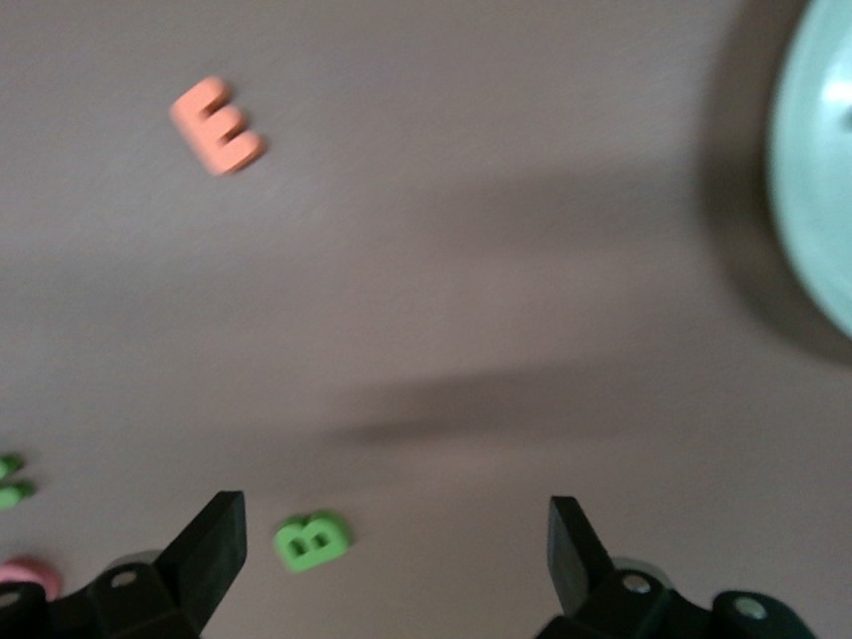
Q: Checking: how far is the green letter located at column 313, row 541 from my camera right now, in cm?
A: 24.3cm.
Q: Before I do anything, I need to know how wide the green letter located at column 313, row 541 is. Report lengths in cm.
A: 2.4cm.
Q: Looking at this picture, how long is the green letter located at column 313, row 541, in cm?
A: 3.6cm.
